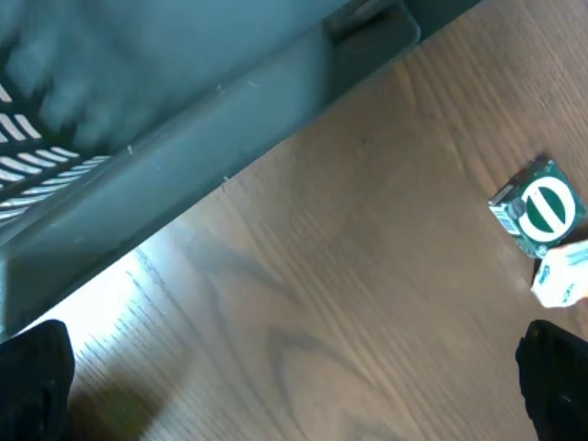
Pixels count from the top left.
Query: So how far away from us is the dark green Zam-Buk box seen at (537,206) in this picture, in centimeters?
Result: Depth: 39.7 centimeters.
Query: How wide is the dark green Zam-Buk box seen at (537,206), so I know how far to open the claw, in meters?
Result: My estimate is 0.066 meters.
